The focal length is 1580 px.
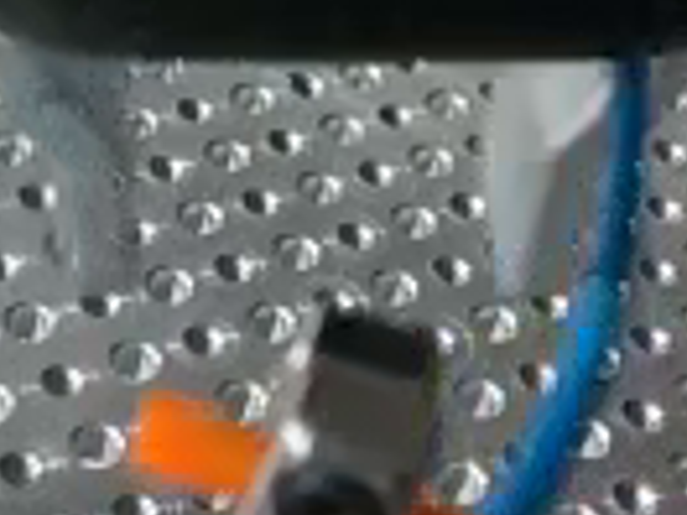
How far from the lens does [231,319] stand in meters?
0.29

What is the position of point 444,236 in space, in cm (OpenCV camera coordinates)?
(2.0, -0.4, 32.4)

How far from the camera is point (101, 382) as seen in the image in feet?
0.90

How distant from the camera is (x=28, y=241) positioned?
0.956 feet

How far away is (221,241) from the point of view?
305 mm

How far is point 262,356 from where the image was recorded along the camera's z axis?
0.29 m

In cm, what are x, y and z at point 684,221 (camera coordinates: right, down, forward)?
(7.3, -0.8, 34.8)

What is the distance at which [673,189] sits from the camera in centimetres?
35.4

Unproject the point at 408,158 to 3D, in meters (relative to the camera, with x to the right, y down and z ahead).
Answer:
(0.014, -0.021, 0.338)

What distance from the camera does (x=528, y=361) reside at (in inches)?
12.04

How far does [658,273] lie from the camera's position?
0.34 m

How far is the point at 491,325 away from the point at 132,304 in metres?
0.07

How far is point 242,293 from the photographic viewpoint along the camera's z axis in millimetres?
298
